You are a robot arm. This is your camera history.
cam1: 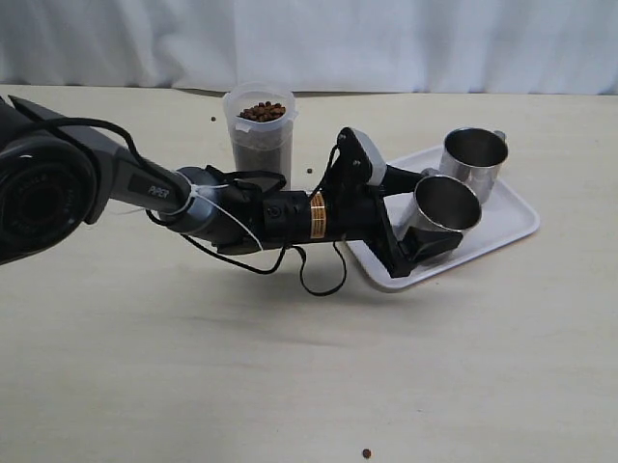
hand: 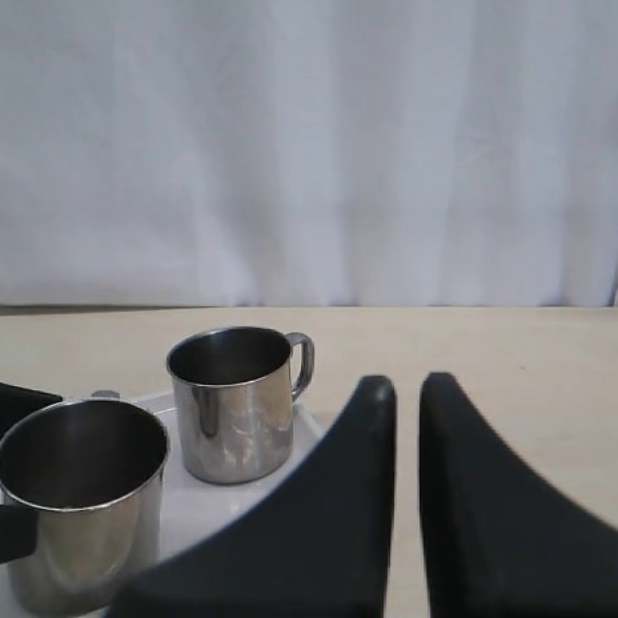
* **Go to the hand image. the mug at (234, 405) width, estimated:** 8 cm
